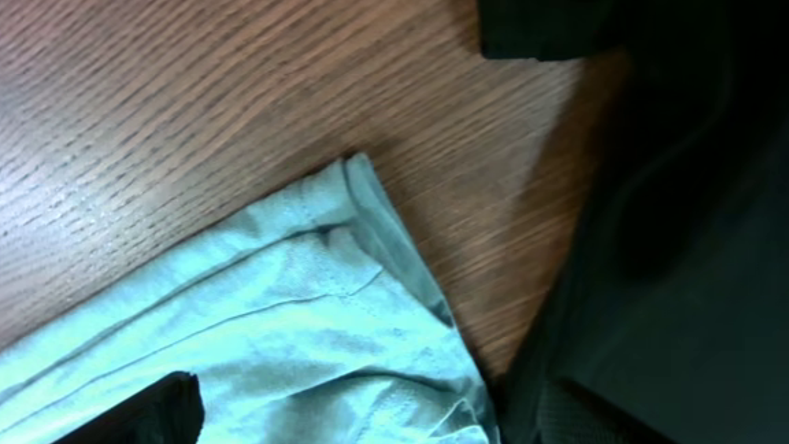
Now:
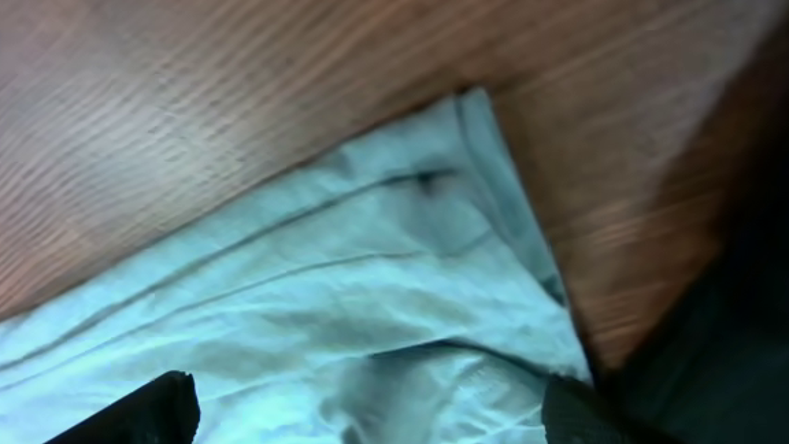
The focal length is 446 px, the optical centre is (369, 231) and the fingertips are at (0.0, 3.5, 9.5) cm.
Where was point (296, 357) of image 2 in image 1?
[220, 409]
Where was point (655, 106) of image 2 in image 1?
[497, 159]
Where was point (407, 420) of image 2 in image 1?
out of view
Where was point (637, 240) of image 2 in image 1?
[501, 264]
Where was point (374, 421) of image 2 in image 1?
out of view
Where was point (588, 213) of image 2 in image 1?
[460, 246]
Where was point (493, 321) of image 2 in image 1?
[397, 348]
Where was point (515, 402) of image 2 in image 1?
[425, 417]
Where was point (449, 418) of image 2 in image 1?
[370, 443]
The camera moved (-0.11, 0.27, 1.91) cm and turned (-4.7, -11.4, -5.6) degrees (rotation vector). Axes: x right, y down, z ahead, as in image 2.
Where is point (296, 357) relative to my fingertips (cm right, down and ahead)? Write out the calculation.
Same point in image 1: (220, 409)
Lens distortion: small
With the camera's turn undone = (220, 409) rotated by (4.7, 11.4, 5.6) degrees = (303, 351)
Parallax in x = 303 − 296 = 7 px, too small to triangulate
Depth by eye ≈ 18.6 cm
Right of the camera = (x − centre x) × depth / focal length = (296 − 369) × 18.6 / 446 = -3.0 cm
Down from the camera = (y − centre y) × depth / focal length = (357 − 231) × 18.6 / 446 = 5.3 cm
From the fingertips = (right, down, depth) − fingertips = (-3.0, 5.3, 18.6) − (0.0, 3.5, 9.5) = (-3.0, 1.8, 9.1) cm
Between the fingers? no
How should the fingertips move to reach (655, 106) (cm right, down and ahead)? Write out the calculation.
Same point in image 1: (497, 159)
Lens distortion: too large to triangulate
Depth by eye ≈ 11.5 cm
Right of the camera = (x − centre x) × depth / focal length = (655 − 369) × 11.5 / 446 = 7.4 cm
Down from the camera = (y − centre y) × depth / focal length = (106 − 231) × 11.5 / 446 = -3.2 cm
From the fingertips = (right, down, depth) − fingertips = (7.4, -3.2, 11.5) − (0.0, 3.5, 9.5) = (7.4, -6.7, 2.0) cm
Between the fingers? no
